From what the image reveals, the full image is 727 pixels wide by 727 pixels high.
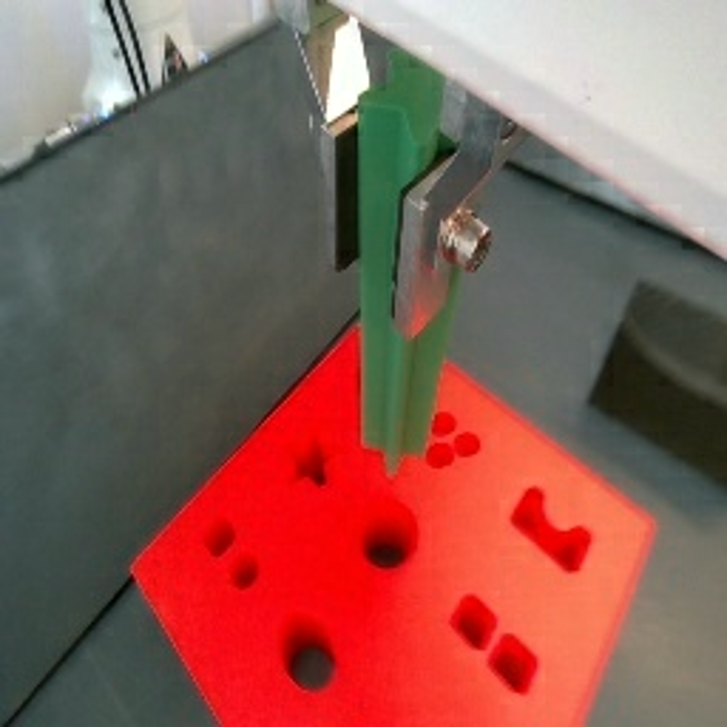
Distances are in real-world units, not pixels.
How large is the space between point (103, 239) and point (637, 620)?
0.417 m

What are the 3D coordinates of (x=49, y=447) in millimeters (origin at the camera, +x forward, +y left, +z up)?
(292, 202, -40)

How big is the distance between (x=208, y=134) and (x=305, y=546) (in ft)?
0.867

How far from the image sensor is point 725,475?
0.331m

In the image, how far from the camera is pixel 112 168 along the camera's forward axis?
32.5 cm

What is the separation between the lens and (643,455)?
353mm

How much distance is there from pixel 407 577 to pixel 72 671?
0.735 ft

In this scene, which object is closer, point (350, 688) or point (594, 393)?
point (350, 688)

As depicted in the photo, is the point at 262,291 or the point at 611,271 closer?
the point at 262,291

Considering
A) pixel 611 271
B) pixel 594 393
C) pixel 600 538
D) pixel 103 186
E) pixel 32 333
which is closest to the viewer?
pixel 600 538

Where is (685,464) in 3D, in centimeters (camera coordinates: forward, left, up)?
(34.8, -26.1, -5.8)

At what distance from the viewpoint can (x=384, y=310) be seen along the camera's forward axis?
0.154m

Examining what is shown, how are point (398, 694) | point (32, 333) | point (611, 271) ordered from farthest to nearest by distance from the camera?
point (611, 271)
point (32, 333)
point (398, 694)

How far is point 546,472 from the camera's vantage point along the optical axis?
293mm

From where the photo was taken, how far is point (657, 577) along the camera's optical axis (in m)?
0.304

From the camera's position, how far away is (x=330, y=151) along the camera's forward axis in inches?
4.73

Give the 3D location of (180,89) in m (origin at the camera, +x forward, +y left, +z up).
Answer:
(0.359, 0.142, 0.169)

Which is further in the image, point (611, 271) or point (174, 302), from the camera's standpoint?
point (611, 271)

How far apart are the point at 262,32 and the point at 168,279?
0.205m

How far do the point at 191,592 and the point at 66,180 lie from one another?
229mm

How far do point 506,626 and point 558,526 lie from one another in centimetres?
6.0

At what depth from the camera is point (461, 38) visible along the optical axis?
77 mm

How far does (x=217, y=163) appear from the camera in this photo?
0.372 metres
